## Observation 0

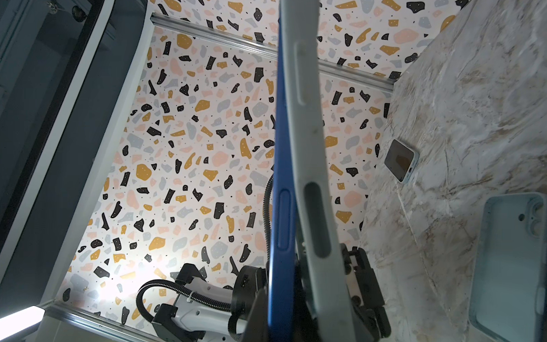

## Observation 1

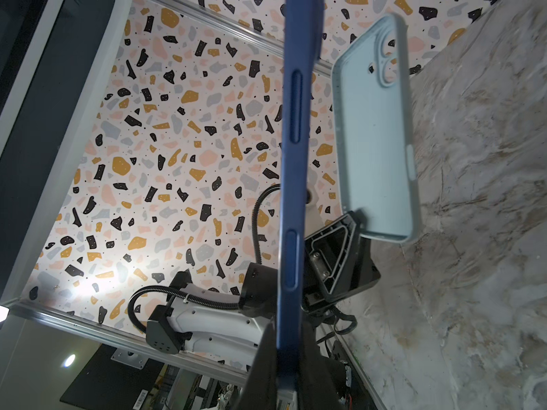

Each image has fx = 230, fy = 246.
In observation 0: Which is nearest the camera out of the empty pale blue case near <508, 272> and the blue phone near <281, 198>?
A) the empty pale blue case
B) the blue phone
B

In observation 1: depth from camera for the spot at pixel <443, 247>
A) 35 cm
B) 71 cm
A

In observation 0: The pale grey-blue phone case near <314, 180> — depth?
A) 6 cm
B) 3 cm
A

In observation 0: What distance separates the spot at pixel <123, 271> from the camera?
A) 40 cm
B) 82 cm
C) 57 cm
B

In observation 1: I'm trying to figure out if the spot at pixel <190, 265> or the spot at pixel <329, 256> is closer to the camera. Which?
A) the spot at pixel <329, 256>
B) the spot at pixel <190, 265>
A

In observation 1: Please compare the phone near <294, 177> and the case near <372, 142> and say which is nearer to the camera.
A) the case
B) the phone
B

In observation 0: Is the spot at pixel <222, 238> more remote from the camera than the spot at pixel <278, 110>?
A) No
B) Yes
B

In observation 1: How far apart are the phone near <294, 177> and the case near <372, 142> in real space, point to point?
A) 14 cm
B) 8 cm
A

